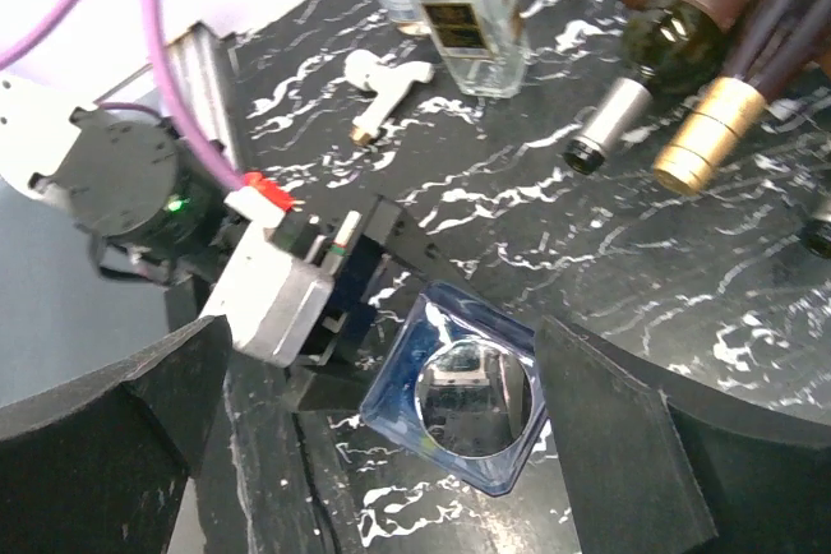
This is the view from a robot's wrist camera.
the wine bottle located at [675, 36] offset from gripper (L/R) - Right by 20.4 centimeters.
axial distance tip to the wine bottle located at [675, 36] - 27.5 centimeters.
